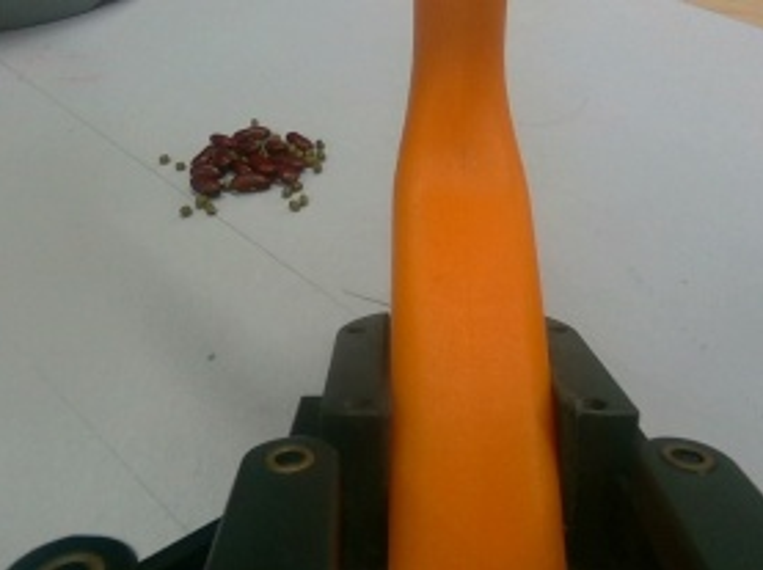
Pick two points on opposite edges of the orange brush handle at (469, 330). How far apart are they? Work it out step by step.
Physical span ≈ 2.3 cm
Endpoints: (393, 333), (544, 328)
Span in the image = sqrt((544 - 393)^2 + (333 - 328)^2) = 151 px
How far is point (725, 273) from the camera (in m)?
0.236
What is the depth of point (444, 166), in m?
0.113
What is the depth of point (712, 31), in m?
0.337
